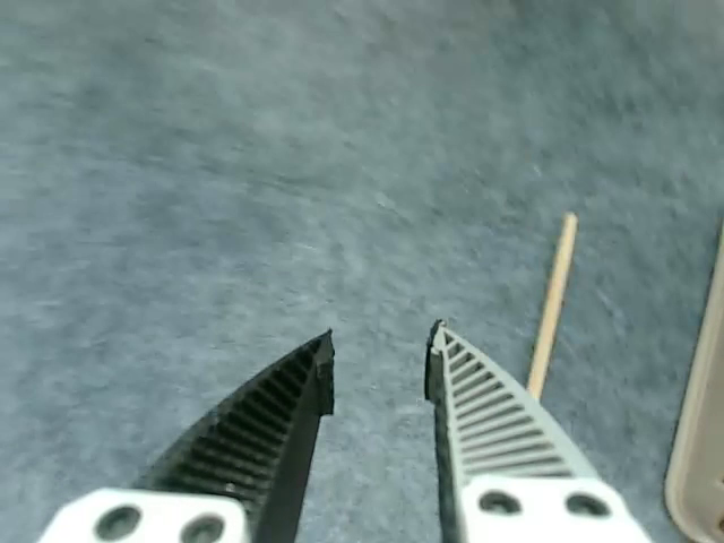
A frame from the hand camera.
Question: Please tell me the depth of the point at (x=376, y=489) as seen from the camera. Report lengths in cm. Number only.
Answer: 21.5

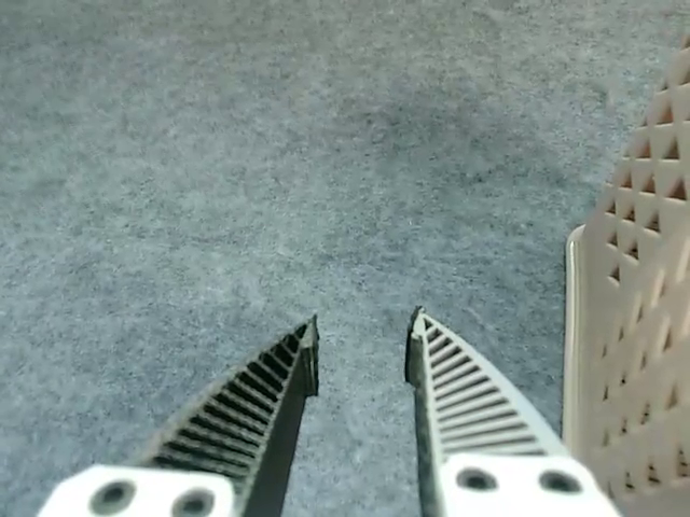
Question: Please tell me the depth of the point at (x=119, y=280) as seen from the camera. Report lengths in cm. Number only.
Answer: 25.0

